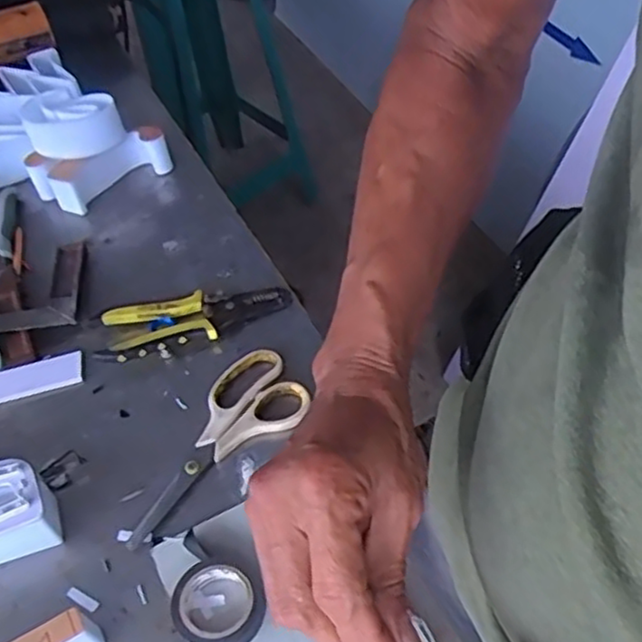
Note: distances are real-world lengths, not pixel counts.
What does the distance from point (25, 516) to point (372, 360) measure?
289mm

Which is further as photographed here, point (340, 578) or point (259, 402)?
point (259, 402)

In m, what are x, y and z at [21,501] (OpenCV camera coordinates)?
(-0.206, 0.124, 0.473)

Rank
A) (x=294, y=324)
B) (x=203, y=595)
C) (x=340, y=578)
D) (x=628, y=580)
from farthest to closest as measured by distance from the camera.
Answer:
(x=294, y=324) > (x=203, y=595) > (x=340, y=578) > (x=628, y=580)

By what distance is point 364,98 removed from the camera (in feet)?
6.72

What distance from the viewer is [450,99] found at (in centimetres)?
39.1

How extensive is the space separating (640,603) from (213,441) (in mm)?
361

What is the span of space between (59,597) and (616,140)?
44.7 cm

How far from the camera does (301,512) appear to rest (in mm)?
269

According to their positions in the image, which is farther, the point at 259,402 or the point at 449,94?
the point at 259,402

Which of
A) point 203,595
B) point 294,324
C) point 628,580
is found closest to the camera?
point 628,580

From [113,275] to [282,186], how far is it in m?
1.14

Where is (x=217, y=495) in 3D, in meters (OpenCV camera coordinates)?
(-0.078, 0.132, 0.515)

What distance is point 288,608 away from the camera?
274 mm

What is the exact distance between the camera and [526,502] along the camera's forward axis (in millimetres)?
277

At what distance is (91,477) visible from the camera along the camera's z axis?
534 mm

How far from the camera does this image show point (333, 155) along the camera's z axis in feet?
5.91

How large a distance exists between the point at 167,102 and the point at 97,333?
76.1cm

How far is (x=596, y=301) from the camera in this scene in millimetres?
269

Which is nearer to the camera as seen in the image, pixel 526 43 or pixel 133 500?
pixel 526 43

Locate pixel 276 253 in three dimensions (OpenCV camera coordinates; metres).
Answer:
(-0.105, -0.160, 1.681)

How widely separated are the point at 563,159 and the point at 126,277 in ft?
2.54

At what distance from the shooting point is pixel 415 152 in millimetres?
386
